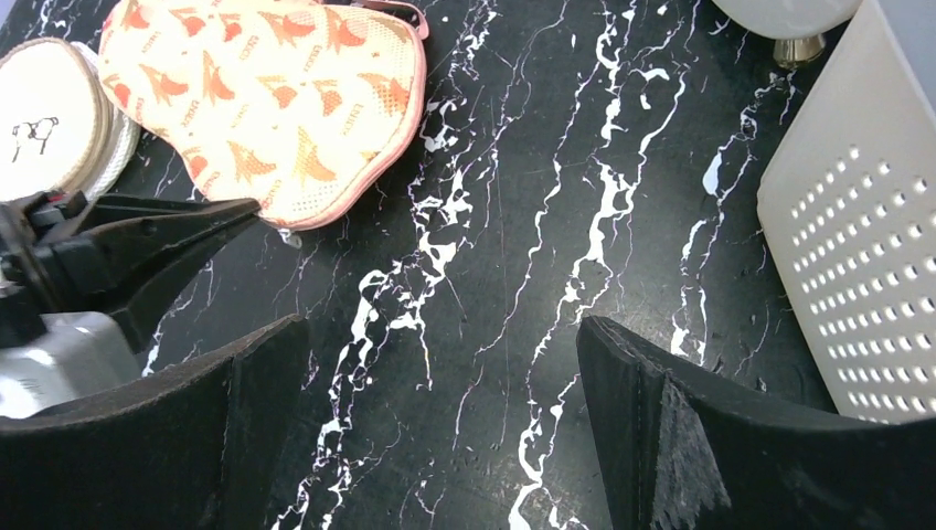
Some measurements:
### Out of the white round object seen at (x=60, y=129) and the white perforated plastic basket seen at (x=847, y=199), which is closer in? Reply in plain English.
The white perforated plastic basket, I think.

